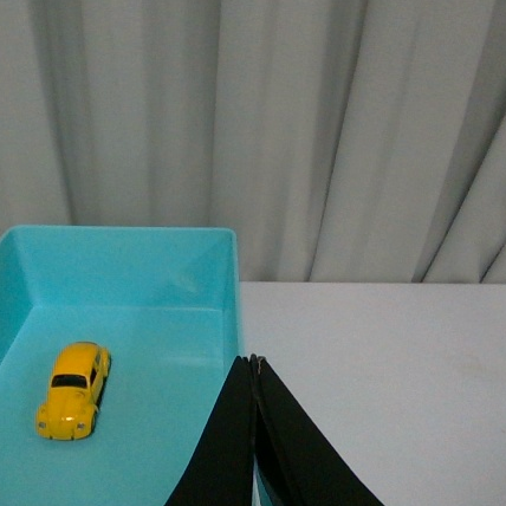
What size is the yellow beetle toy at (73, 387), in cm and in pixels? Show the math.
True size ≈ 8.8 cm
Endpoints: (60, 440), (85, 342)
Apparent size = √((85 − 60)² + (440 − 342)²) = 101 px
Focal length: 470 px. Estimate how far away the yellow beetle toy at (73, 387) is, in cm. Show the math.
Distance = focal length × true size / apparent size = 470 × 8.8 / 101 = 41.0 cm
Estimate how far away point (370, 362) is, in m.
0.481
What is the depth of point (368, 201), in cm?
52.2
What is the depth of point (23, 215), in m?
0.534
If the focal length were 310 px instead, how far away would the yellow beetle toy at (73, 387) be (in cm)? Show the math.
Distance = focal length × true size / apparent size = 310 × 8.8 / 101 = 27.0 cm
